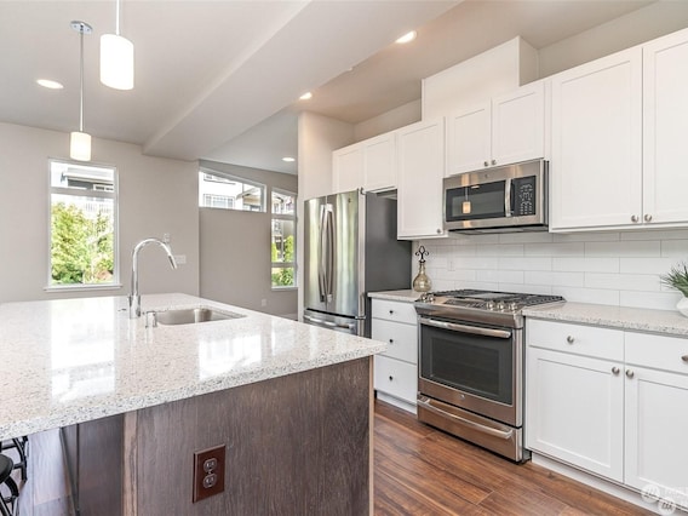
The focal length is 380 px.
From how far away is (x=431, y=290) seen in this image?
3445 millimetres

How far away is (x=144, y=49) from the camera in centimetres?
259

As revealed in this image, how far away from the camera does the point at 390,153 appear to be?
3.44 m

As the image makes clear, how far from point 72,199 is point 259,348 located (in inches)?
175

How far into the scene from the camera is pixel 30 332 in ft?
5.19

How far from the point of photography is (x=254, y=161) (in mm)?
6211

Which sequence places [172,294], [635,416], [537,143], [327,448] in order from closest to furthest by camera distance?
[327,448]
[635,416]
[537,143]
[172,294]

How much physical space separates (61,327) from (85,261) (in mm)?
3436

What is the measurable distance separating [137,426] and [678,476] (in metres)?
2.17

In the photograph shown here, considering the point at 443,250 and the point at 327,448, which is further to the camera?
the point at 443,250

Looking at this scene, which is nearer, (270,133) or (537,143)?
(537,143)

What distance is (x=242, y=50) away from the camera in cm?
256

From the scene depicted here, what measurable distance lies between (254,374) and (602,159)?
222 cm

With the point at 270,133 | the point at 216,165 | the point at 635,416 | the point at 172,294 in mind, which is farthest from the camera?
the point at 216,165

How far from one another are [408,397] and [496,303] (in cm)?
110

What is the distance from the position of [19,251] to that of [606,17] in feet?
18.5

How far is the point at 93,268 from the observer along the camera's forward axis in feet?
15.2

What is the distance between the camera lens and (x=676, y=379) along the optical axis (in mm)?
1660

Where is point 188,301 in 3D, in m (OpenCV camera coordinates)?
(-1.10, 0.31, 2.72)

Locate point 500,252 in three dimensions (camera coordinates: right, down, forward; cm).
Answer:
(123, -4, 297)

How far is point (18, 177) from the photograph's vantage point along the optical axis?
4.13 metres

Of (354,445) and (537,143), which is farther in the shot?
(537,143)

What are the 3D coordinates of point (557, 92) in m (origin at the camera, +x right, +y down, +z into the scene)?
(1.30, -1.01, 2.30)
